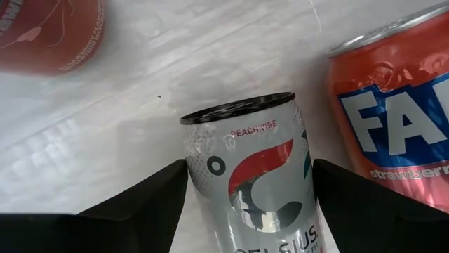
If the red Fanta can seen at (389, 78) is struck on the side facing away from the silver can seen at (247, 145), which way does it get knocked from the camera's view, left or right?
Left.

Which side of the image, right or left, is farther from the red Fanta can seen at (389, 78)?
Left.

